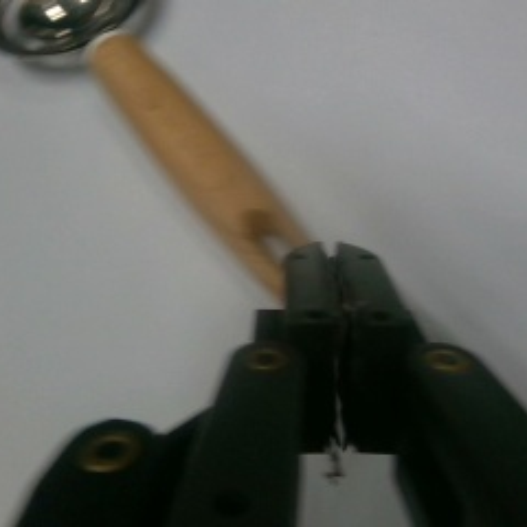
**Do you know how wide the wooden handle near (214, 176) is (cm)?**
Measured across, the wooden handle near (214, 176) comes to 2.0 centimeters.

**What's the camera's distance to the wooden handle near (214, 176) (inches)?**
The wooden handle near (214, 176) sits 5.4 inches from the camera.

